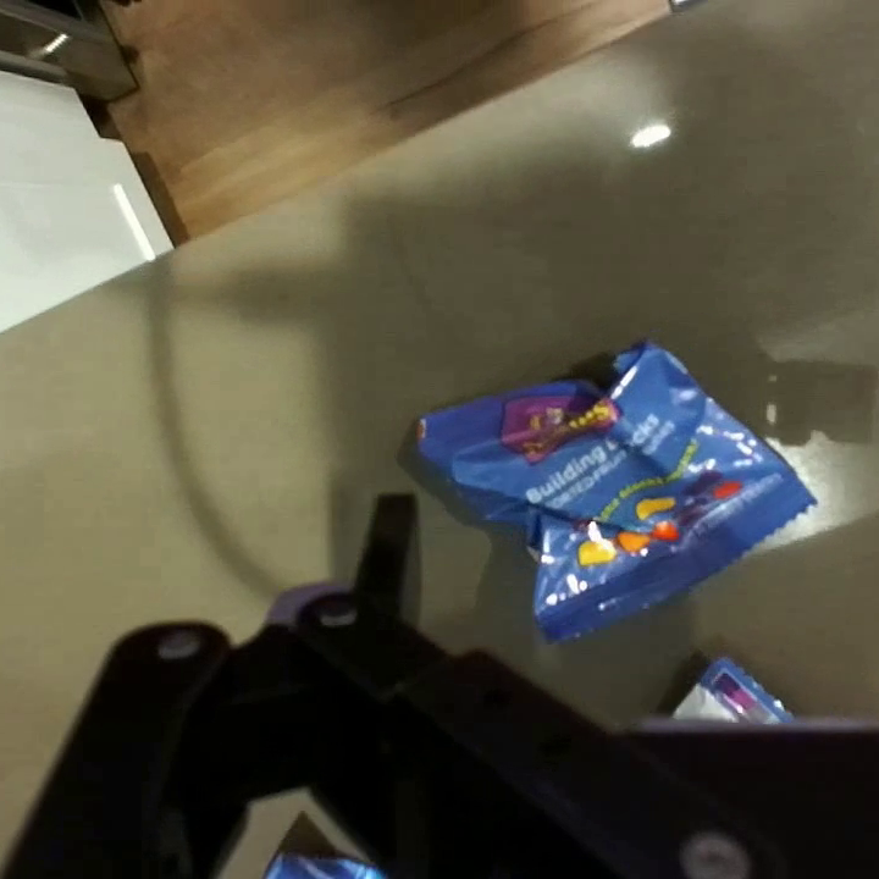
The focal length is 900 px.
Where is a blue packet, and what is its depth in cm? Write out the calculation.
Location: (642, 486)
Endpoints: (553, 382), (691, 585)
Size in pixels = √((691 - 553)² + (585 - 382)²) = 245 px
True size ≈ 5.4 cm
Distance from the camera = focal length · true size / size in pixels = 900 · 5.4 / 245 = 19.8 cm
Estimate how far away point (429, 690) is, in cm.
9.3
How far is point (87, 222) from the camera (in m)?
0.879
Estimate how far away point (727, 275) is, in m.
0.202
